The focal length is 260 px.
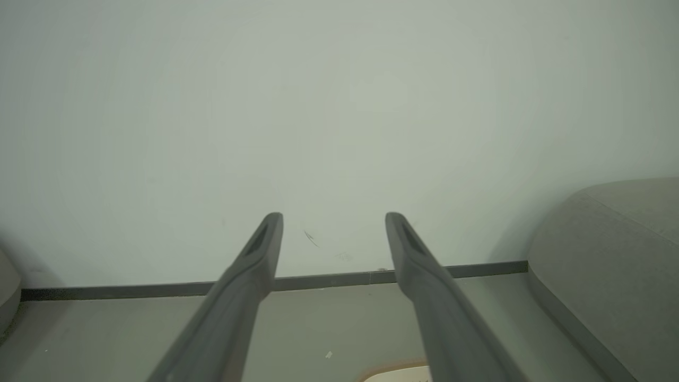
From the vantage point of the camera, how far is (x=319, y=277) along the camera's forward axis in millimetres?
730

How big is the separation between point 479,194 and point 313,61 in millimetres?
492

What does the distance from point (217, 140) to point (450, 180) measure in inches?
20.60

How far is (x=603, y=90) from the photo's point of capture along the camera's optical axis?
1.708ft

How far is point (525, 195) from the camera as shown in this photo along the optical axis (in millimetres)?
642

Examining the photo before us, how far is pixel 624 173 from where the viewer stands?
2.050ft

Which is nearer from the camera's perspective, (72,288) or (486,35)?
(486,35)

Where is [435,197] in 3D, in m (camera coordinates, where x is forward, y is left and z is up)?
(0.631, -0.230, -0.033)

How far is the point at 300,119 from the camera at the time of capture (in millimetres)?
520

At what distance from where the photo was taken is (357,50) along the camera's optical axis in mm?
464

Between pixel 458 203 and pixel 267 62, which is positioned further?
pixel 458 203

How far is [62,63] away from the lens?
0.437 metres

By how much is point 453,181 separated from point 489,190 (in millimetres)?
102

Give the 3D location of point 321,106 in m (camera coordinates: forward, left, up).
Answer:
(0.510, 0.037, 0.152)

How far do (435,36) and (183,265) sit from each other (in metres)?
0.807

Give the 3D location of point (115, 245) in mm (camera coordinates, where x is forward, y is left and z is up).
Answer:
(644, 582, -160)

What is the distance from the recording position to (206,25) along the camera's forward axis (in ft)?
1.412

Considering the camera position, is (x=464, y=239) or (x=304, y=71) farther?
(x=464, y=239)

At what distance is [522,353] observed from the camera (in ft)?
1.787

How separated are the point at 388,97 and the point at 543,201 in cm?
50.3

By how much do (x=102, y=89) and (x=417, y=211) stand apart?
714 mm
